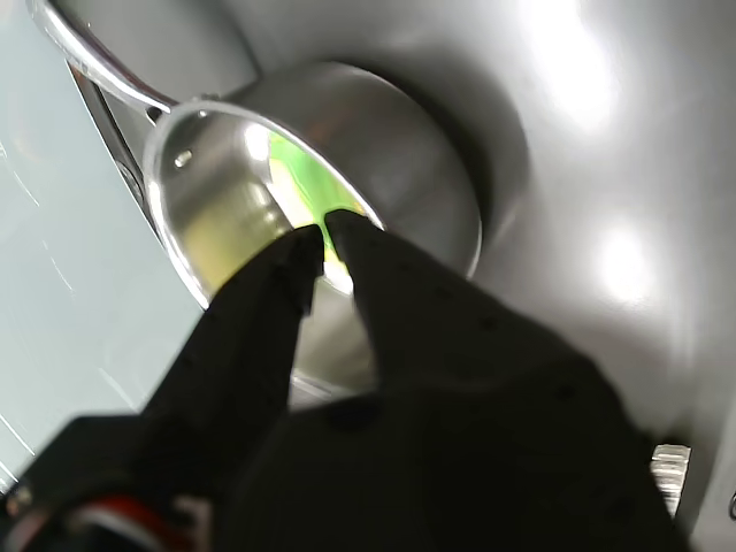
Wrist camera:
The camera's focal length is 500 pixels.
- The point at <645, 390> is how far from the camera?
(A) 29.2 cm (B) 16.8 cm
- A
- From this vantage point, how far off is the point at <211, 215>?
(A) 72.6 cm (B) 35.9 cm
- B
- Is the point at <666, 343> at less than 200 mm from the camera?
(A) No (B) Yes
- A
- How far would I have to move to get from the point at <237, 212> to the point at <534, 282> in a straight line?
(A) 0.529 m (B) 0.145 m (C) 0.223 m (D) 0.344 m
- C
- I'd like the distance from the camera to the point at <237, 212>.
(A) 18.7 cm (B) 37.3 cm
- B
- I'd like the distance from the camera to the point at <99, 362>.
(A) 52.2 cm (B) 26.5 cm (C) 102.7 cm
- A
